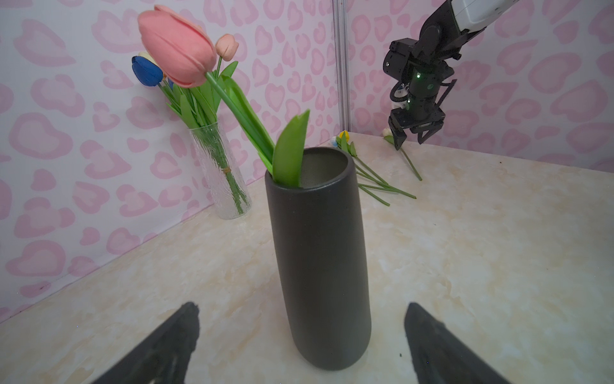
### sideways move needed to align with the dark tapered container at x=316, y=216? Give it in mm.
right 13 mm

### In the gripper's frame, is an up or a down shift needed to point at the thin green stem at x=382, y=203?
down

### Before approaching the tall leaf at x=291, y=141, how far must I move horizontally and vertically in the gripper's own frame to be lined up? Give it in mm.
left 3 mm; up 57 mm

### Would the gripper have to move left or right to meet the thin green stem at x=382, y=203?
right

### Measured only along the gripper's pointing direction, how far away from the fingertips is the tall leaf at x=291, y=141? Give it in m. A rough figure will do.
0.06 m

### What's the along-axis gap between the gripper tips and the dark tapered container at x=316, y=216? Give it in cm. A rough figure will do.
6 cm

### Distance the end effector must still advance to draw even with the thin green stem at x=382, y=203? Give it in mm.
331 mm

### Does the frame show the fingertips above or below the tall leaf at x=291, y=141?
below

